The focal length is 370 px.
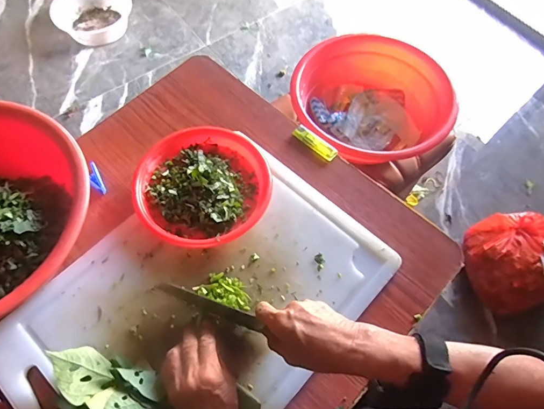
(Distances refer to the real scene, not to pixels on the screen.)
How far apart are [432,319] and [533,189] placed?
0.749 m

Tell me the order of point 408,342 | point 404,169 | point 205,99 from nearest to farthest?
point 408,342, point 205,99, point 404,169

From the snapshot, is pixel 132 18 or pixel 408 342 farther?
pixel 132 18

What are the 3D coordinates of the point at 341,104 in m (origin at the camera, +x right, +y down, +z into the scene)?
(0.169, -0.245, 0.946)

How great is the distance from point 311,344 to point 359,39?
731 millimetres

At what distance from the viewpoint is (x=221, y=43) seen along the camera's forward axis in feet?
4.939

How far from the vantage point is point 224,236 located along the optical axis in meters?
0.512

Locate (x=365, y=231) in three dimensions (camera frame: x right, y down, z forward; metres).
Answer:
(0.139, 0.042, 0.565)

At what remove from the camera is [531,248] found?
1095mm

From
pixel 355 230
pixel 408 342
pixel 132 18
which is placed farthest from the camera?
pixel 132 18

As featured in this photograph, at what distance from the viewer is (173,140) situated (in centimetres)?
59.0

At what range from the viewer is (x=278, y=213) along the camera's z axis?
56.2 cm

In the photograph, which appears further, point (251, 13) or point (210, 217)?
point (251, 13)

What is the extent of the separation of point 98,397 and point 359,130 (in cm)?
68.3

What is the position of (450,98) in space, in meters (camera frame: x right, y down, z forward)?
(0.356, -0.210, 0.789)

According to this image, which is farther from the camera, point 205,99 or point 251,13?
point 251,13

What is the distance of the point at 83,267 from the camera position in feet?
1.637

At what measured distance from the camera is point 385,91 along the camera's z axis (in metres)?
0.893

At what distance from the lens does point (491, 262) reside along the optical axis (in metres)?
1.081

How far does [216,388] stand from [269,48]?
1427 millimetres

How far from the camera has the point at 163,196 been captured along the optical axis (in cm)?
54.2

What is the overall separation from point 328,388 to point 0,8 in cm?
186.8

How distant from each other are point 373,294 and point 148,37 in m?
1.391
